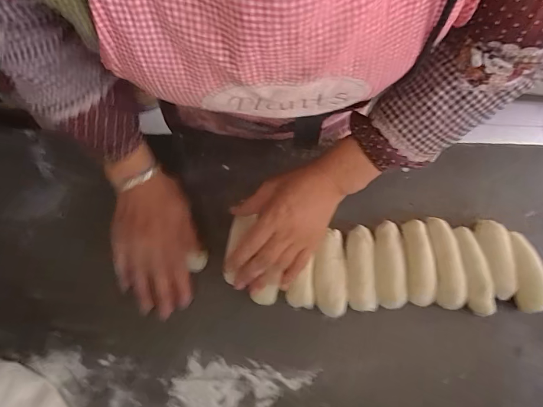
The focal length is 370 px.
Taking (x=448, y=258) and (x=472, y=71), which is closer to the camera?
(x=472, y=71)

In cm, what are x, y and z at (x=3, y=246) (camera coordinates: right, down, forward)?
(-37.3, 6.0, 51.2)

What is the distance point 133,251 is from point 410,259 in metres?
0.356

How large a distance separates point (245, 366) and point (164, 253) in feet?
0.562

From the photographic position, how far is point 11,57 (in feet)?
1.191

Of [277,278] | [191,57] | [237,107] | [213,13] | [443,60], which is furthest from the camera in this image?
[277,278]

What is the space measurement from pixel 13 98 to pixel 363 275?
909mm

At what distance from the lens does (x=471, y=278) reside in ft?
1.537

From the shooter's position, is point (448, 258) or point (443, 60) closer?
point (443, 60)

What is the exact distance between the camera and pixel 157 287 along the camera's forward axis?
0.465 meters

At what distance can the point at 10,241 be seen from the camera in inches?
20.16

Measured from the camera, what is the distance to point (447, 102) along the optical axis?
1.162 ft

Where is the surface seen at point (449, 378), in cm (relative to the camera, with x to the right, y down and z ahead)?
(21.8, 21.5, 45.0)

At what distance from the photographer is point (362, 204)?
527 millimetres

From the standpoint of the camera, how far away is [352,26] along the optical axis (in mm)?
221

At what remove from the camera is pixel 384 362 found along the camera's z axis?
462mm

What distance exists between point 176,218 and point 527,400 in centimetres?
48.0

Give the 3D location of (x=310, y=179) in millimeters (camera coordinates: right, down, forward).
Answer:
(45, -28, 424)

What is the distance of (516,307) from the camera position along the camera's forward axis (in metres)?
0.479

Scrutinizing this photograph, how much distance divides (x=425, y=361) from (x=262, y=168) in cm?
33.5

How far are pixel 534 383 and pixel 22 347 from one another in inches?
24.56

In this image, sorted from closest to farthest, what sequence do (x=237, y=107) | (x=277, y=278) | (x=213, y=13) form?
1. (x=213, y=13)
2. (x=237, y=107)
3. (x=277, y=278)

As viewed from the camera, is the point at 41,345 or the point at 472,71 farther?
the point at 41,345
